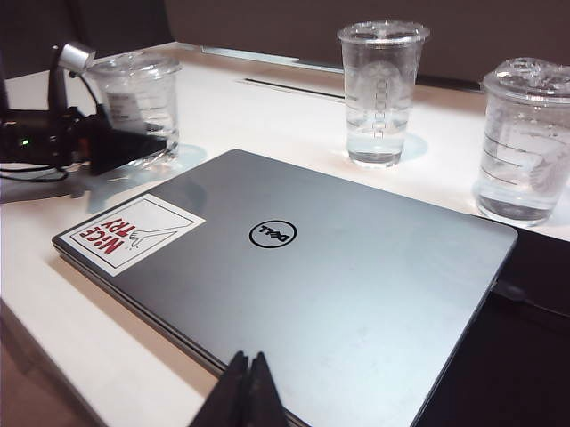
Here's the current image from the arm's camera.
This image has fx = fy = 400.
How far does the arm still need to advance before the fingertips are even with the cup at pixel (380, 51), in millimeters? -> 363 millimeters along the approach axis.
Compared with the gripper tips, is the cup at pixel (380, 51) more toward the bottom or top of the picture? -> The cup at pixel (380, 51) is closer to the top edge than the gripper tips.
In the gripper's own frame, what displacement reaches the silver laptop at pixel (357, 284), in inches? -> The gripper should go 2.1 inches to the right, 4.3 inches down and 6.0 inches forward.
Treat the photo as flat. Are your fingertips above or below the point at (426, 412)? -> The fingertips appear above the point at (426, 412) in the photo.
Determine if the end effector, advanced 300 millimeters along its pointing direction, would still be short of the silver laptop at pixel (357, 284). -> nope
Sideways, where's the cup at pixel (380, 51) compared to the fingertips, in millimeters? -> Estimate: 90 millimeters to the right.
